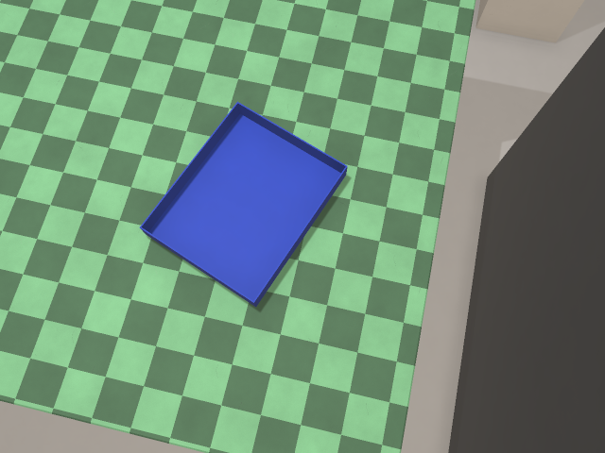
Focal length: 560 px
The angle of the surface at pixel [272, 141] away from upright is 90°.
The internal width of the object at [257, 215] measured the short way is 7 in.
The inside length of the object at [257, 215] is 8 in.
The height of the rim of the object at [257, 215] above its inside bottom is 1 in.
